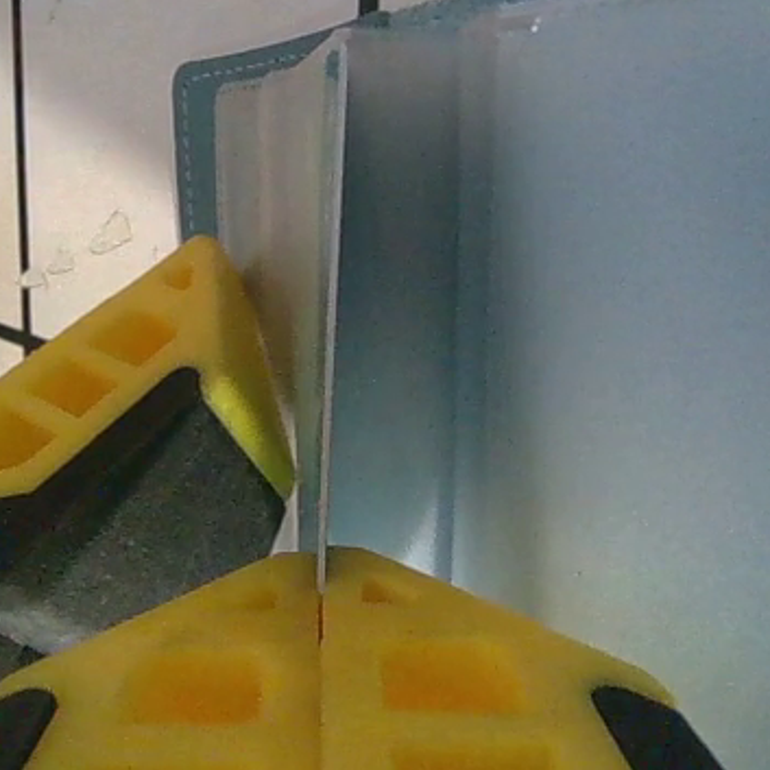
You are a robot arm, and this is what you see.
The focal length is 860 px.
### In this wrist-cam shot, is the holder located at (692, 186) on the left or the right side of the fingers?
right

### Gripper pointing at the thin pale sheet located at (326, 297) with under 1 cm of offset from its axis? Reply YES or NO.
NO

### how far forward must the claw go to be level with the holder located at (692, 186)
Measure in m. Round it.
0.02 m

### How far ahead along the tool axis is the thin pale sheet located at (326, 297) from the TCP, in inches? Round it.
1 in

